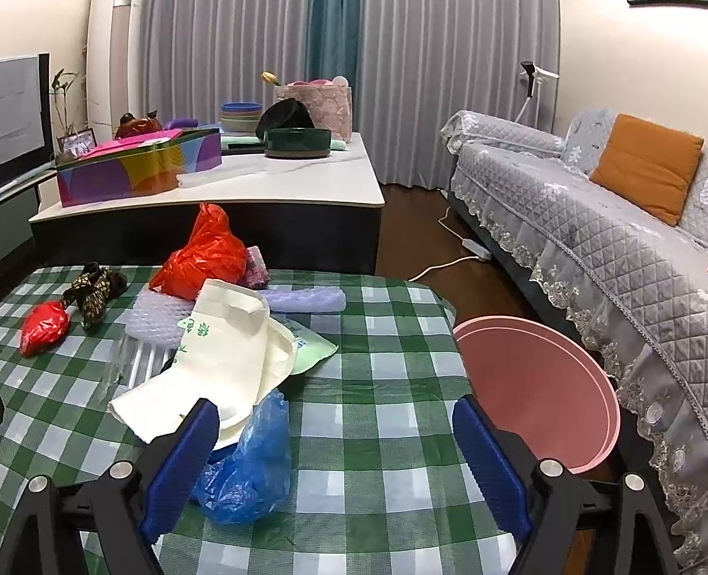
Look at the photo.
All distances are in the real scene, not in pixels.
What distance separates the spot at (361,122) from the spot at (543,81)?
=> 129.2 centimetres
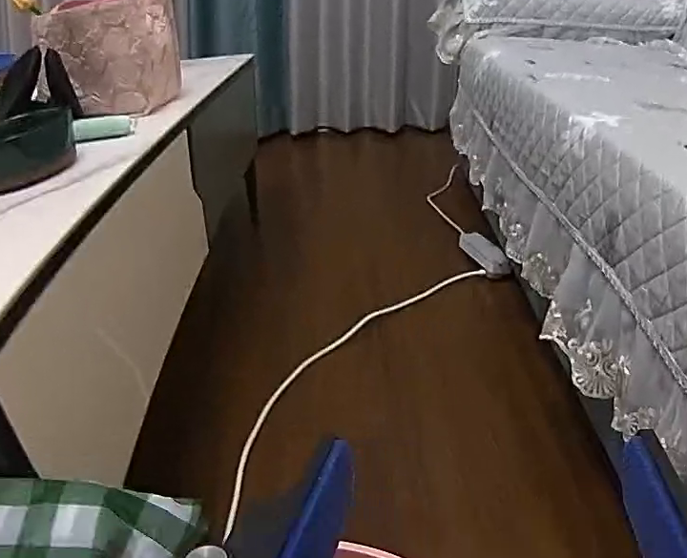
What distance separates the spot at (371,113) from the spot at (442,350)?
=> 136.5 centimetres
